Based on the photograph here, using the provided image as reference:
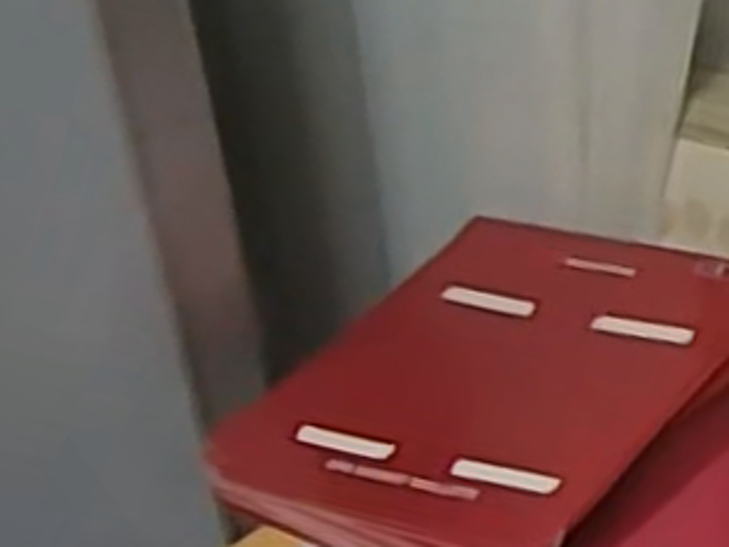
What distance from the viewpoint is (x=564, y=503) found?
0.728 metres

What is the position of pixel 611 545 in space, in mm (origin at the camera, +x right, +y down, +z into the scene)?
(111, 123, 737)

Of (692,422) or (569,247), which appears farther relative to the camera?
(569,247)

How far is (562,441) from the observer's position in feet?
2.529

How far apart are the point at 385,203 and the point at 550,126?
18.7 cm

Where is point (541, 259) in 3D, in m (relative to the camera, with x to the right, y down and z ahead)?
(0.097, -0.008, 0.912)

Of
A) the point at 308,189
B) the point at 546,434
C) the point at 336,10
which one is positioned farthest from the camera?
the point at 308,189

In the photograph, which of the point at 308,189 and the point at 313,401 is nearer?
the point at 313,401

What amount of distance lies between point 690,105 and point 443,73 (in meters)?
0.160

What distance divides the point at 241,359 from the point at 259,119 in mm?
244

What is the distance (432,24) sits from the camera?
0.993m

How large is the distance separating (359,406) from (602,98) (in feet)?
0.750

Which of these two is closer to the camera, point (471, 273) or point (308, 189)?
point (471, 273)

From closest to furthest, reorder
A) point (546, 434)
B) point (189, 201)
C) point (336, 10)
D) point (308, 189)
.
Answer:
point (546, 434) < point (189, 201) < point (336, 10) < point (308, 189)

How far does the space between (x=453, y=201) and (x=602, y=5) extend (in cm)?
20.1

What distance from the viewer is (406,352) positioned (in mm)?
861

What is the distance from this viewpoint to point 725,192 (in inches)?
36.45

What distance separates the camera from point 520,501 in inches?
29.35

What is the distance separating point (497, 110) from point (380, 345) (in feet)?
0.677

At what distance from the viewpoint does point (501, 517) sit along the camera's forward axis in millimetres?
743

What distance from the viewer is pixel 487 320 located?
0.873 meters

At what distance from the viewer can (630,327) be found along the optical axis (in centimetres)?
84.5

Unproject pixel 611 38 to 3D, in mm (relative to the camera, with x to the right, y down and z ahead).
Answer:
(132, -126, 893)
